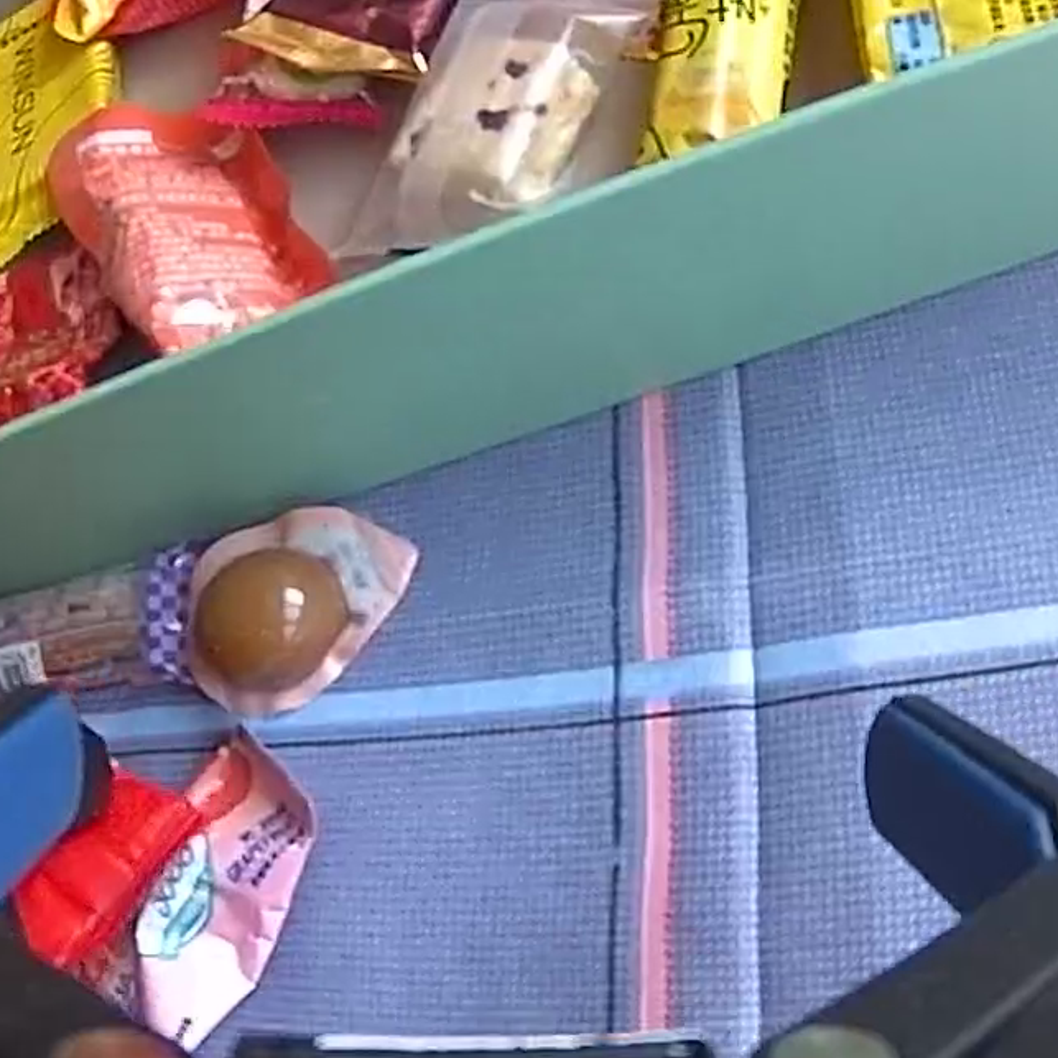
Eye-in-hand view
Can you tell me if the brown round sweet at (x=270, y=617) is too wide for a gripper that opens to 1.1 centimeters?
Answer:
Yep
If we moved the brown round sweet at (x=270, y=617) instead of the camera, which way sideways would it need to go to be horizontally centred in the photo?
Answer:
right
